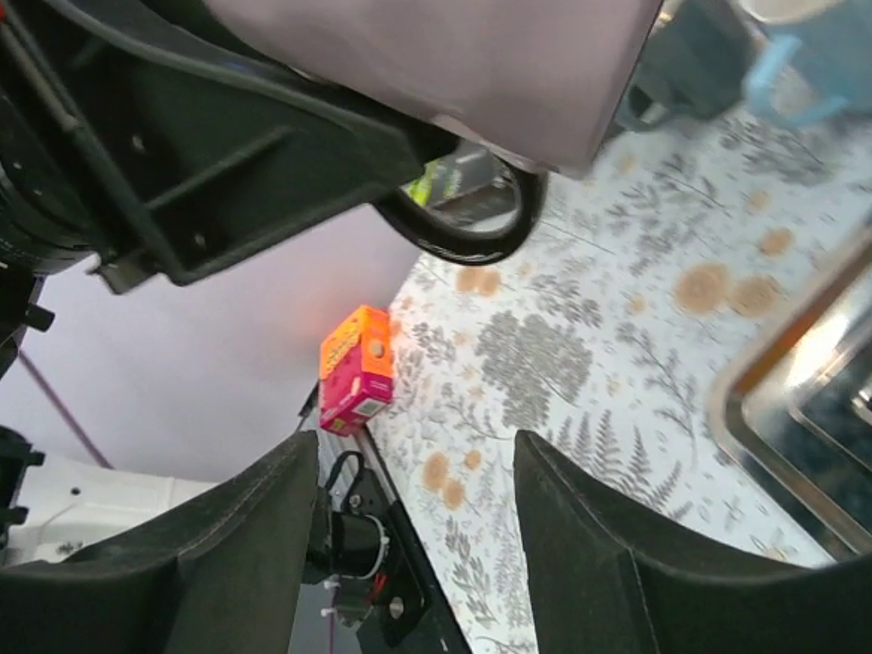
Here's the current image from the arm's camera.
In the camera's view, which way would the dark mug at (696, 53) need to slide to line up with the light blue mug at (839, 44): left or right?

Right

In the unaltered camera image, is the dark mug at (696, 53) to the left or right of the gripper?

Right

